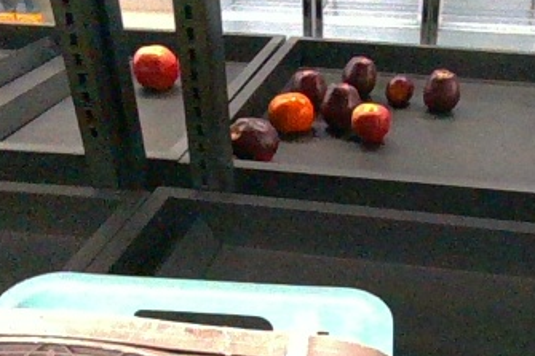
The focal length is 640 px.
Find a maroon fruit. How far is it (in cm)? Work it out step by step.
Location: (441, 91)
Edge pixels: (441, 69), (441, 112)
Apparent size = 112 − 69 = 43 px
Real size ≈ 8.8 cm
Depth = focal length × real size ÷ apparent size = 640 × 8.8 ÷ 43 = 131.0 cm
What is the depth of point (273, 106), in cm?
119.9
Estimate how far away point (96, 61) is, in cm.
80.0
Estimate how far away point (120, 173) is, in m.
0.887
